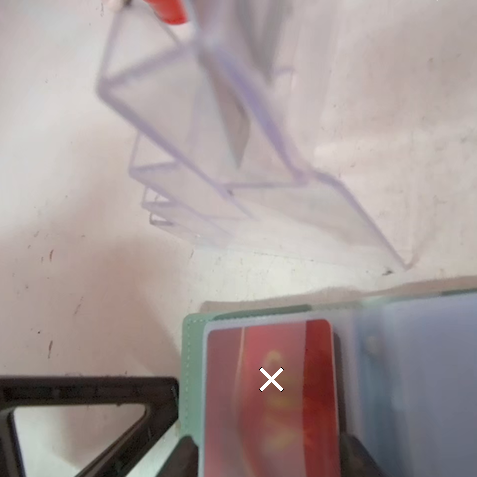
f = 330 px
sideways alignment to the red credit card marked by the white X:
right 0.004 m
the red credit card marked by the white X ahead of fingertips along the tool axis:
0.025 m
